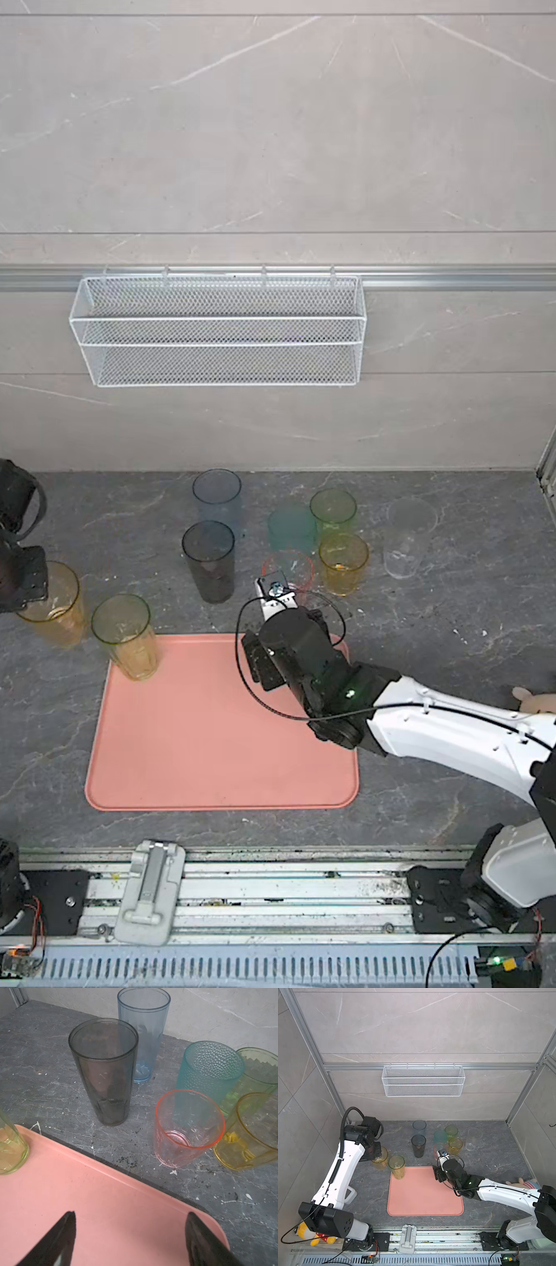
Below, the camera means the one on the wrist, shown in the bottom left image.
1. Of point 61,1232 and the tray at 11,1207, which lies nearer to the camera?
point 61,1232
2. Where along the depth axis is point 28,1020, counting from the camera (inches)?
18.1 in
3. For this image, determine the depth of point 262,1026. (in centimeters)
38.9 cm
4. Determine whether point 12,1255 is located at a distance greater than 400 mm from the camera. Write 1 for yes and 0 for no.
0
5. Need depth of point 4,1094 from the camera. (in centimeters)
31.1 cm
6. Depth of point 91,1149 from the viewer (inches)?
10.4 in
